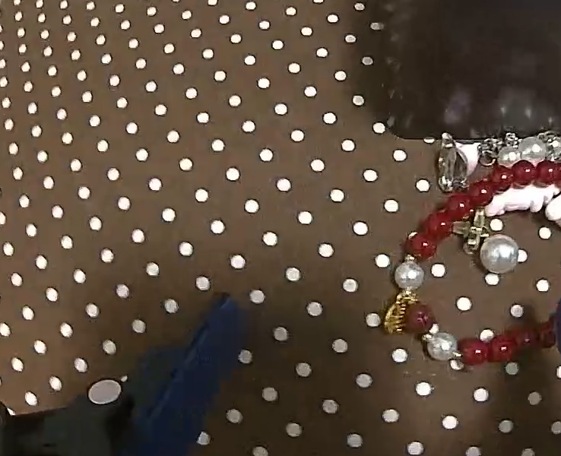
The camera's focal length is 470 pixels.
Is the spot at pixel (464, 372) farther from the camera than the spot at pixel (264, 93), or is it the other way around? spot at pixel (264, 93)
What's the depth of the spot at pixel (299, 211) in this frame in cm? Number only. 14.1
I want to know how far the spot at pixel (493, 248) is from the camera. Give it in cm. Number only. 12.4
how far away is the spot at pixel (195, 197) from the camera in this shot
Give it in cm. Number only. 14.6
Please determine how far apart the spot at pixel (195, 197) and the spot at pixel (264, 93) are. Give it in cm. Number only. 4.2
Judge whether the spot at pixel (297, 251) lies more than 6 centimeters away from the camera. Yes
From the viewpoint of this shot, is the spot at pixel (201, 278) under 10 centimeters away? No
